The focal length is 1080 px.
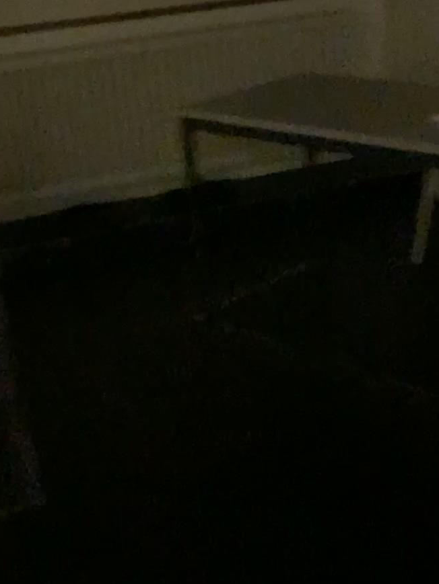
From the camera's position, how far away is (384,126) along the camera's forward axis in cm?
293

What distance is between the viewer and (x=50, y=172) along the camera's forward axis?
170 inches

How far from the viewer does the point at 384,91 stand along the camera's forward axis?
3347 mm

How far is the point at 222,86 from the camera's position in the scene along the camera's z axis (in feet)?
14.4
